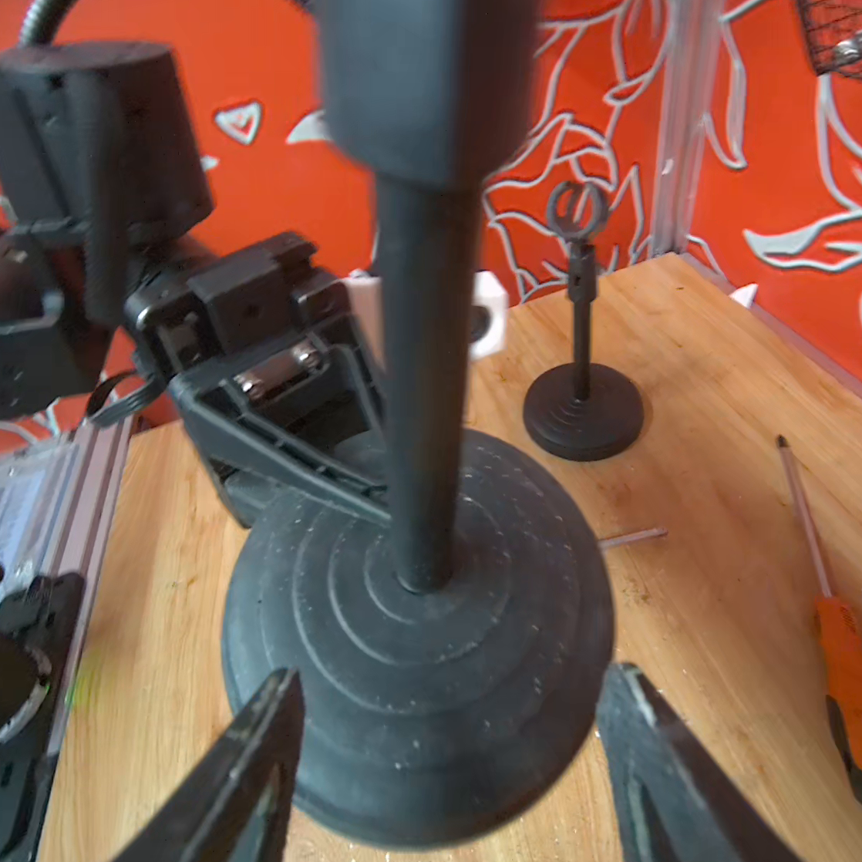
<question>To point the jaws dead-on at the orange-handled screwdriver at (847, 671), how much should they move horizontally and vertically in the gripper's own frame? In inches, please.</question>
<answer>right by 9.2 in, down by 7.3 in</answer>
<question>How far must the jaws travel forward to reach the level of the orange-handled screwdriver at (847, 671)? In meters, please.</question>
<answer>approximately 0.149 m</answer>
